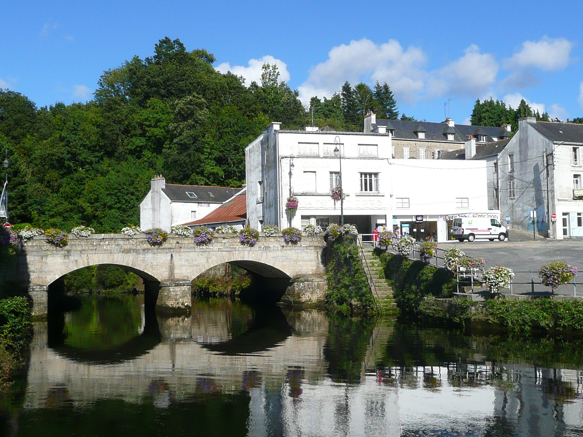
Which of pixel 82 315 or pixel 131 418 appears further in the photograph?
pixel 82 315

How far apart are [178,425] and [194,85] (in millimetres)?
67327

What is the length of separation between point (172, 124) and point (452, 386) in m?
57.9

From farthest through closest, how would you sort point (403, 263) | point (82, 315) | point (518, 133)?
point (518, 133)
point (82, 315)
point (403, 263)

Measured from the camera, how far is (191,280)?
36.5 metres

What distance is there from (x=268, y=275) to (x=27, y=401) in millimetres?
26795

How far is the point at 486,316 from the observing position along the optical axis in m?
24.7

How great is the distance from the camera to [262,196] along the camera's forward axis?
164 ft

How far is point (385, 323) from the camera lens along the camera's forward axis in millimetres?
30625

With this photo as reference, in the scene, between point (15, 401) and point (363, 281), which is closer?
point (15, 401)

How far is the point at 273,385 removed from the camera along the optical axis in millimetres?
18616

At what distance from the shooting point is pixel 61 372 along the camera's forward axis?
22002 millimetres

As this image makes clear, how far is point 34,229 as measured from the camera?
34.5 metres

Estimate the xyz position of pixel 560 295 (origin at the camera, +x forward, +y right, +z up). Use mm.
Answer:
(23248, 9773, -2800)

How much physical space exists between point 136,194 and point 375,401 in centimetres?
5030

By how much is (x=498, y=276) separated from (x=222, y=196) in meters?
39.5

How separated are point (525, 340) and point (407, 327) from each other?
23.0ft

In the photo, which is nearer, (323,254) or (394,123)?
(323,254)

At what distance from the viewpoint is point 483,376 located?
59.9ft

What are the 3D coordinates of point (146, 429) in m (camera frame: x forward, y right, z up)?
(14.40, -3.02, -4.44)

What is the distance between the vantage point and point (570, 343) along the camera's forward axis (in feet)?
71.0

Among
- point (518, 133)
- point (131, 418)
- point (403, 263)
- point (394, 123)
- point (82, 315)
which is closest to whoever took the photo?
point (131, 418)

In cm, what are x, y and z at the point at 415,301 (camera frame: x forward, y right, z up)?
(3016, 569, -380)
